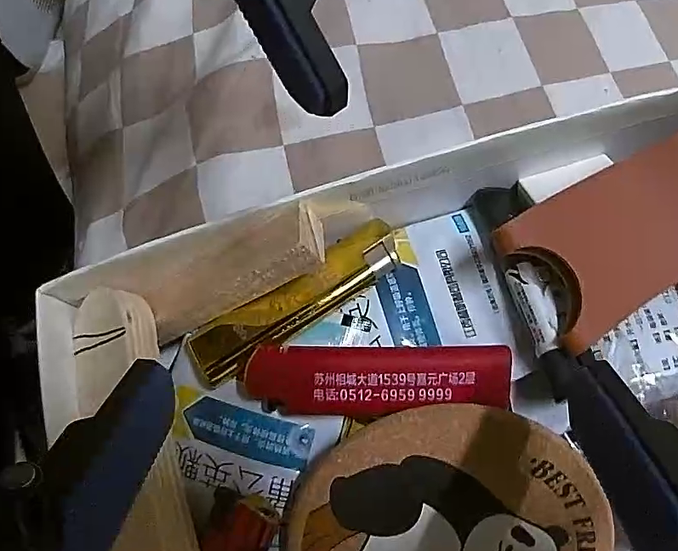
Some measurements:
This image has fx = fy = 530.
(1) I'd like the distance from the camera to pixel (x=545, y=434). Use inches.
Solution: About 5.3 inches
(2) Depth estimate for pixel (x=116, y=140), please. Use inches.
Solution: About 8.5 inches
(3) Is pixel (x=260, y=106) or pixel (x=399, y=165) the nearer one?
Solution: Pixel (x=399, y=165)
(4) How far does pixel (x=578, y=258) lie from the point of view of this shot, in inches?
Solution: About 5.7 inches
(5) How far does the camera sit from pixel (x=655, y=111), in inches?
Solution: About 6.2 inches
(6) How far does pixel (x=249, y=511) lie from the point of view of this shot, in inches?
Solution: About 5.7 inches
